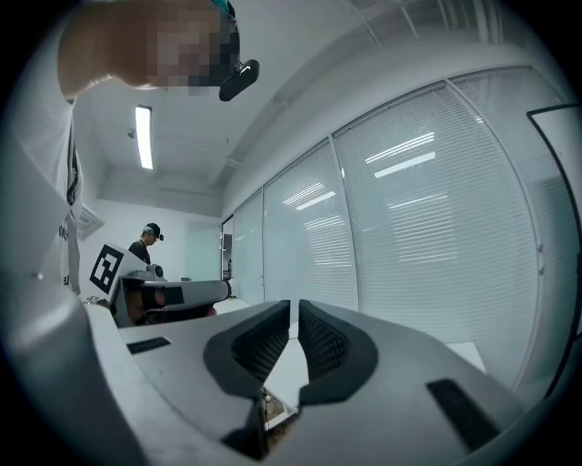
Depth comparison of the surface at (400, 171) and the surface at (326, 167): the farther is the surface at (326, 167).
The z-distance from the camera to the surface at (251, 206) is 2.11 m.
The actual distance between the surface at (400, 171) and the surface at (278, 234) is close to 1.22 m.
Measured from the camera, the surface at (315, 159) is 1.23 m away.
